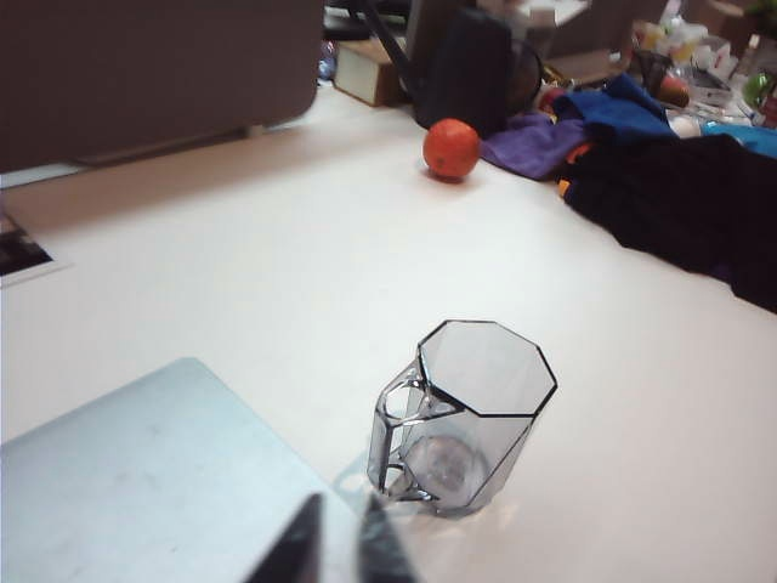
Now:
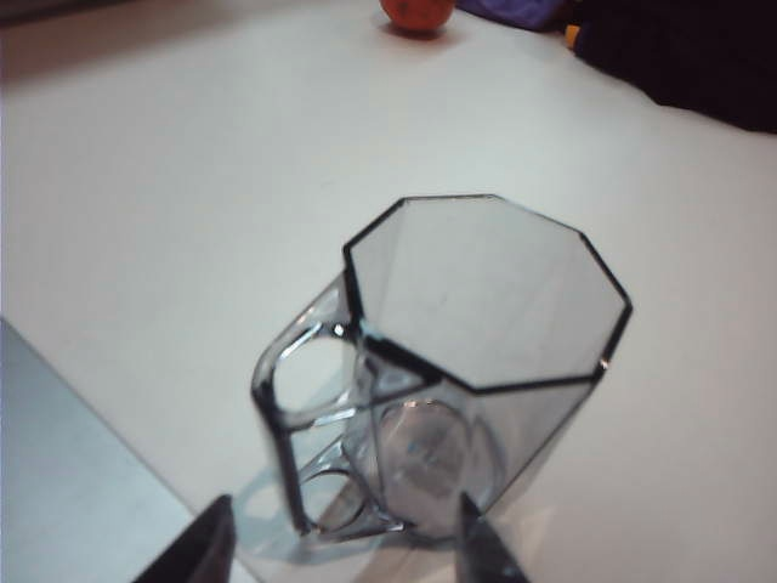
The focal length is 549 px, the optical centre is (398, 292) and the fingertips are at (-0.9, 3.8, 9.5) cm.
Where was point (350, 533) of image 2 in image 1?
[404, 497]
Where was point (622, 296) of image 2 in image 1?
[553, 380]
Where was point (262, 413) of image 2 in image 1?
[381, 417]
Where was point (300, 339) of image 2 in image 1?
[398, 386]
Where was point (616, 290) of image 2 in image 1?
[551, 377]
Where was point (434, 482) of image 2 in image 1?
[448, 482]
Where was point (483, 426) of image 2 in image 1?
[479, 451]
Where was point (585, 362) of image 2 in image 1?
[532, 409]
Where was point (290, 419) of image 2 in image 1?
[394, 420]
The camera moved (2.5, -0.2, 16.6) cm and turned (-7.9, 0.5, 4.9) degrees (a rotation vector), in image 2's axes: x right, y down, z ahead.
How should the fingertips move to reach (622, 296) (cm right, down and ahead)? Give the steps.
Same point in image 1: (553, 380)
Lens distortion: small
Without the rotation = (553, 380) rotated by (7.9, -0.5, -4.9) degrees = (550, 290)
Disparity in x = 550 - 622 = -72 px
Pixels from centre = 550 - 398 = 152 px
Depth = (focal length * move right - pixels from centre * move ahead) / disparity = (549 * 2.5 - 152 * 16.6) / (-72) = (1372.5 - 2523.2) / (-72) = -1150.7 / (-72) = 16.0 cm
Right of the camera = (x - centre x) * depth / focal length = (622 - 398) * 16.0 / 549 = 6.5 cm
Down from the camera = (y - centre y) * depth / focal length = (296 - 292) * 16.0 / 549 = 0.1 cm
Offset = (right, down, depth) - fingertips = (6.5, 0.1, 16.0) - (-0.9, 3.8, 9.5) = (7.4, -3.7, 6.5) cm
Between the fingers? no
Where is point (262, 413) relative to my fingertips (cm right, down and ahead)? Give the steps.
Same point in image 1: (381, 417)
Lens distortion: small
Without the rotation = (381, 417) rotated by (7.9, -0.5, -4.9) degrees = (384, 341)
Disparity in x = 384 - 262 = 122 px
Pixels from centre = 384 - 398 = -14 px
Depth = (focal length * move right - pixels from centre * move ahead) / disparity = (549 * 2.5 - (-14) * 16.6) / 122 = (1372.5 - (-232.4)) / 122 = 1604.9 / 122 = 13.2 cm
Right of the camera = (x - centre x) * depth / focal length = (262 - 398) * 13.2 / 549 = -3.3 cm
Down from the camera = (y - centre y) * depth / focal length = (413 - 292) * 13.2 / 549 = 2.9 cm
Offset = (right, down, depth) - fingertips = (-3.3, 2.9, 13.2) - (-0.9, 3.8, 9.5) = (-2.4, -0.9, 3.7) cm
Between the fingers? no
